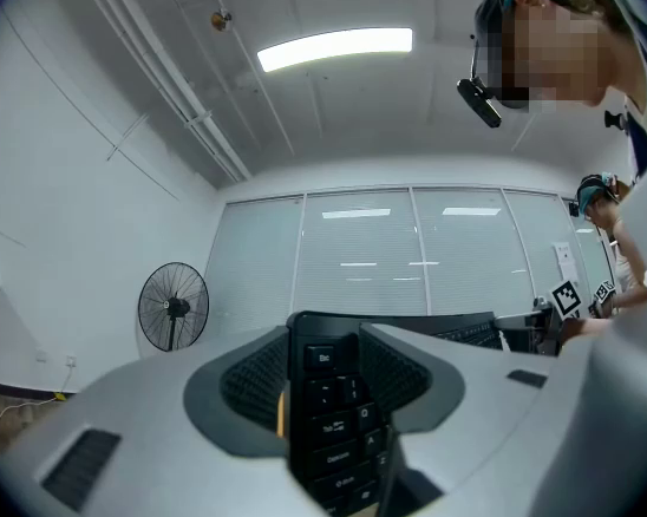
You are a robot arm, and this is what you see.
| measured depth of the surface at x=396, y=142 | 5.9ft |
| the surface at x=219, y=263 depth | 5.7ft |
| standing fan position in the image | x=174, y=309 |
